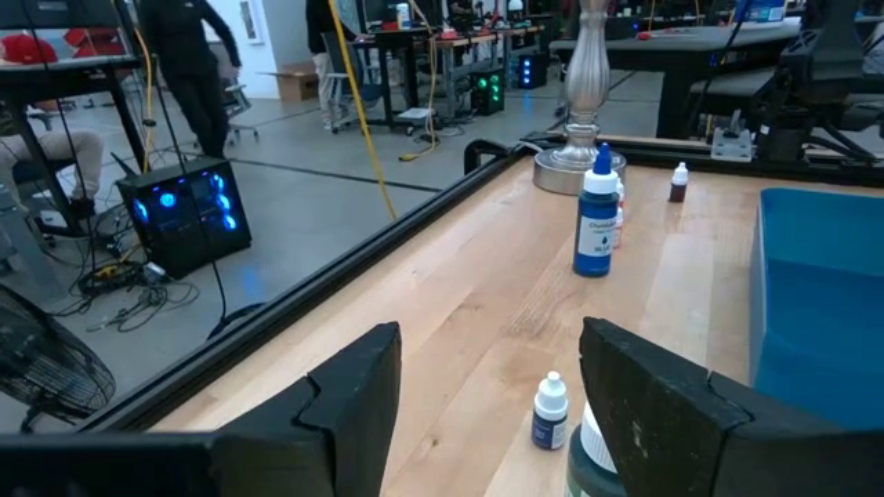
(1) Move the jaws to point at the tiny bottle seen at (551, 412): how far each way?
Solution: 0.046 m to the right and 0.104 m down
(2) Depth of the tiny bottle seen at (551, 412) from the viewer?
Solution: 0.235 m
